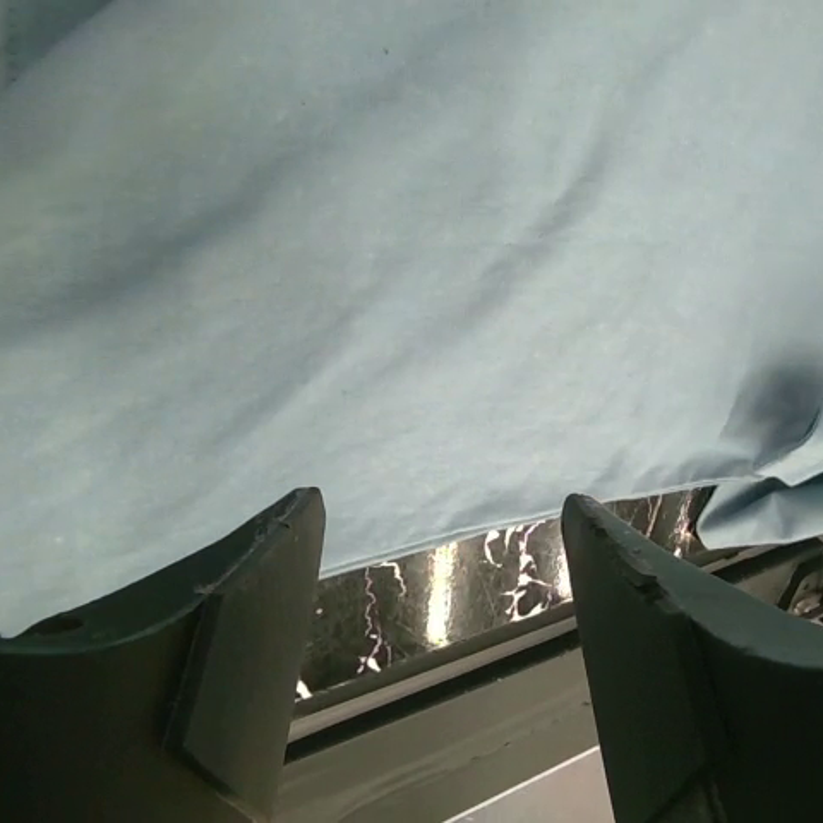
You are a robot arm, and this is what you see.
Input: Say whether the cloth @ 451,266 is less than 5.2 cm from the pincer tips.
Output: nope
